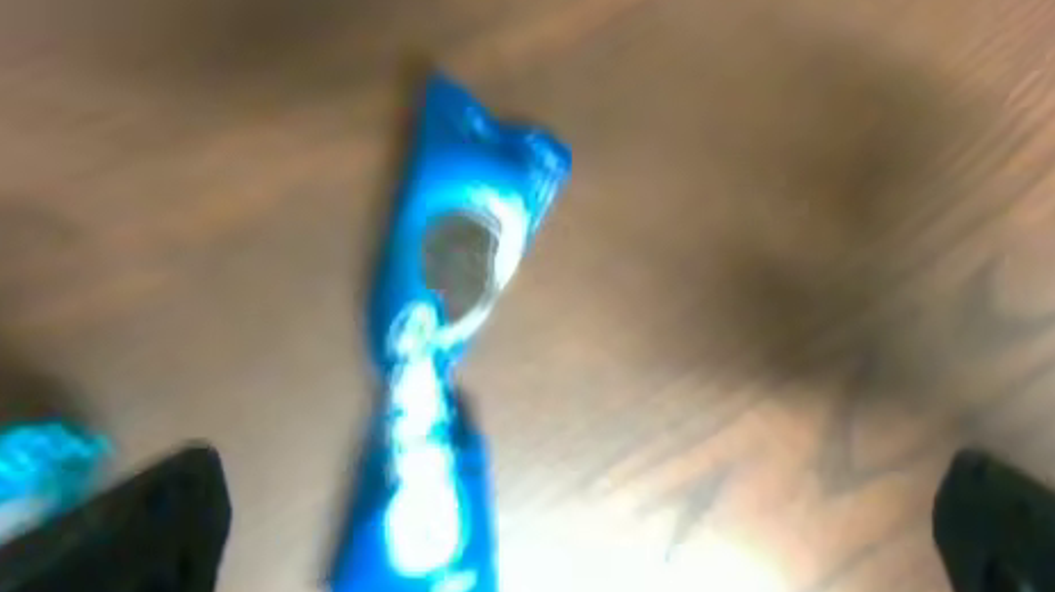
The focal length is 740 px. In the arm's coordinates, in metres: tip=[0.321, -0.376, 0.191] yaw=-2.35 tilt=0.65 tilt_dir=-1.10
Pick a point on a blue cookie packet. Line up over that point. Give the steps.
Blue cookie packet: at (440, 385)
Where the gripper would land: (453, 393)
Offset right in the image ≈ -0.006 m
Offset up in the image ≈ 0.005 m
Image right, in the arm's axes = (cos(yaw), sin(yaw)) = (cos(-2.35), sin(-2.35)) = (-0.703, -0.711)
Image up, in the arm's axes = (-sin(yaw), cos(yaw)) = (0.711, -0.703)
Move = offset right · image right + offset up · image up = -0.006 · (-0.703, -0.711) + 0.005 · (0.711, -0.703) = (0.008, 0.001) m
New position = tip + move = (0.321, -0.376) + (0.008, 0.001) = (0.329, -0.375) m
Length of the move = √(0.008² + 0.001²) = 0.008 m
Lined up before moving (within 0.02 m)? 0.008 < 0.02, so yes
